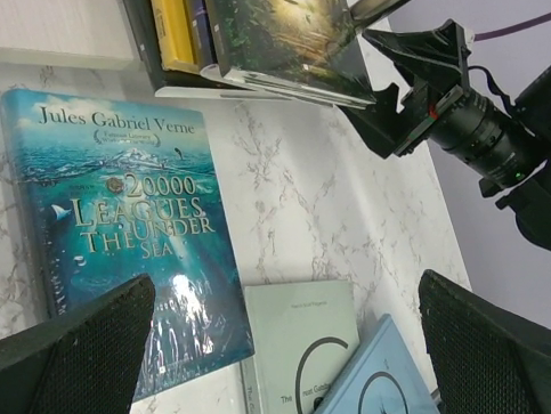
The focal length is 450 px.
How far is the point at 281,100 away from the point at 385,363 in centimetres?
31.6

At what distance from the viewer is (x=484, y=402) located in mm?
97

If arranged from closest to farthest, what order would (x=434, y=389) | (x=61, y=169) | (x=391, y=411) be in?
1. (x=61, y=169)
2. (x=391, y=411)
3. (x=434, y=389)

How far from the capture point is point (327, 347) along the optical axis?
434 millimetres

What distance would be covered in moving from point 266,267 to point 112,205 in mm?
170

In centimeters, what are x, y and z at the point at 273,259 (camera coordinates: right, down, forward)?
(-0.2, 5.3, 44.5)

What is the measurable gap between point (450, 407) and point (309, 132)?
452mm

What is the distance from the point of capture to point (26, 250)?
0.967 ft

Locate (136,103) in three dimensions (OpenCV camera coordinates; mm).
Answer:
(-109, -81, 356)

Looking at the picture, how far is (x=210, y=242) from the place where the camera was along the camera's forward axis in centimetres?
36.6

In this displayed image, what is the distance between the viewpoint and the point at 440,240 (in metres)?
0.712

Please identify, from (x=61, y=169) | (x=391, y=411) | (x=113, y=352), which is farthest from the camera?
(x=391, y=411)

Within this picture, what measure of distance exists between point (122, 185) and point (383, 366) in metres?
0.323

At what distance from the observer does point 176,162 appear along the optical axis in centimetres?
36.5

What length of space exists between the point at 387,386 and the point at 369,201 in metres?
0.239

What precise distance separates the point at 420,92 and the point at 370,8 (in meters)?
0.087

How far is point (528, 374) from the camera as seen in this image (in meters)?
0.078

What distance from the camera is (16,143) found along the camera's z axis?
0.288m

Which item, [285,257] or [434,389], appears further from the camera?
[434,389]

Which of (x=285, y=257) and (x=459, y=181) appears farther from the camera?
(x=459, y=181)

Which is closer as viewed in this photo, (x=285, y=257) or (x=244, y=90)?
(x=244, y=90)

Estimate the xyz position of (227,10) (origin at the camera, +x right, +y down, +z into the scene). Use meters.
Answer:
(-0.030, -0.125, 0.291)

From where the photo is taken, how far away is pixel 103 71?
0.372 meters
